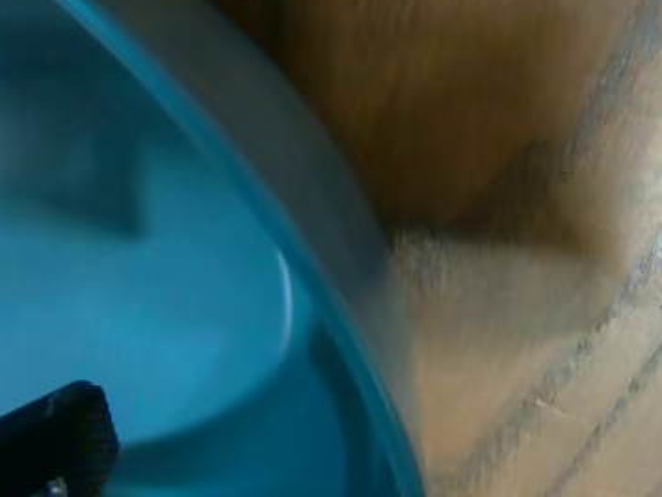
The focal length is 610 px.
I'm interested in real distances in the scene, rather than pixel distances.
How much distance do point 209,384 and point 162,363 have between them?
12mm

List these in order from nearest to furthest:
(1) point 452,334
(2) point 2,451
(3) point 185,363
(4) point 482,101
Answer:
(2) point 2,451
(4) point 482,101
(1) point 452,334
(3) point 185,363

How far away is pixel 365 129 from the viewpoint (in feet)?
0.36

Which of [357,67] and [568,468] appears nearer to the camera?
[357,67]

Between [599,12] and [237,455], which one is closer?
[599,12]

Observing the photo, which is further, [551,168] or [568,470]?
[568,470]

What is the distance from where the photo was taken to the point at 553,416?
0.411ft

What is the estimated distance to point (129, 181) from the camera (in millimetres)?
125

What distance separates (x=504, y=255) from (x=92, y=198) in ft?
0.28

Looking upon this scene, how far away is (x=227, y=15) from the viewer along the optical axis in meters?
0.11

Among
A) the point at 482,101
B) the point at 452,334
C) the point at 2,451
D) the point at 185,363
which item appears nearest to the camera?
the point at 2,451

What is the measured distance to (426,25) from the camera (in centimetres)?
9.9

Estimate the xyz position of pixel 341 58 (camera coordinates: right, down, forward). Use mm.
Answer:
(2, -33, 105)

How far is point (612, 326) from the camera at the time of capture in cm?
11.3

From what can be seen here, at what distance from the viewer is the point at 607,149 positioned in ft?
0.33

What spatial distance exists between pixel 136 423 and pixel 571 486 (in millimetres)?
103

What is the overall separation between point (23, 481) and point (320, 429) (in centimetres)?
6.6

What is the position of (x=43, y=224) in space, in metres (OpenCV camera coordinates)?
(-0.061, -0.005, 0.135)

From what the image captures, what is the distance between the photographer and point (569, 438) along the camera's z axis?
0.415 ft

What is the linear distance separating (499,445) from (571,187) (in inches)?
2.43

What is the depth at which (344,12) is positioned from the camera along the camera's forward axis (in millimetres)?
102

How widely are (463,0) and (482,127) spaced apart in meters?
0.02

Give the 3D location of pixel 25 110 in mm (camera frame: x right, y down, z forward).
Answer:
(-60, -27, 123)
